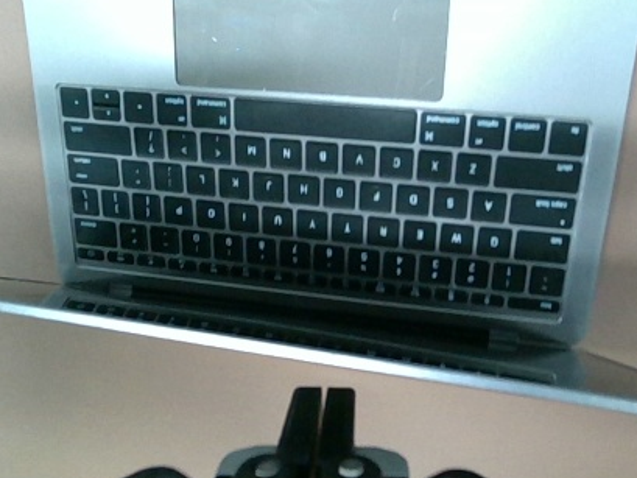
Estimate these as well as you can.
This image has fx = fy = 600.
Give the pixel coordinates of the laptop.
(330, 139)

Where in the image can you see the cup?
No cup in this image

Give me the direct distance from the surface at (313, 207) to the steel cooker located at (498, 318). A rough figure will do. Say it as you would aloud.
No steel cooker in this image

